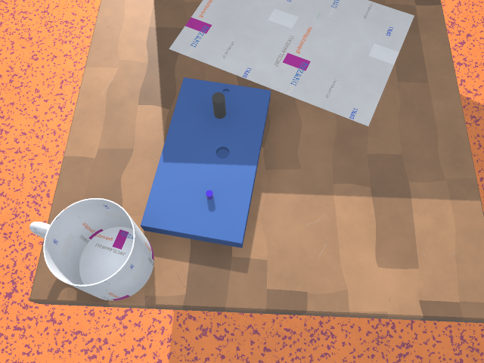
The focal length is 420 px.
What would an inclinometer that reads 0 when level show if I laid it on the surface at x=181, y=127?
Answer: approximately 0 degrees
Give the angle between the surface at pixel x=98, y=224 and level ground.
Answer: approximately 90 degrees
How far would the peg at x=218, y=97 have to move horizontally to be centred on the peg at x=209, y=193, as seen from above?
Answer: approximately 113 mm
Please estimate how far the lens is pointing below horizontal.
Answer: approximately 66 degrees
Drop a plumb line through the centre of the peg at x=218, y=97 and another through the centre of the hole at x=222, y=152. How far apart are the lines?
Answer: approximately 56 mm
